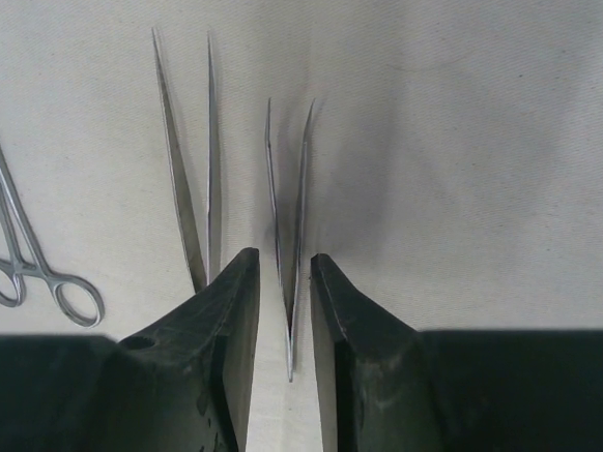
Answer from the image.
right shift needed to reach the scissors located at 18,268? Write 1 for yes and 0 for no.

0

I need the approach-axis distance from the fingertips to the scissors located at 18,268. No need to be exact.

1 inch

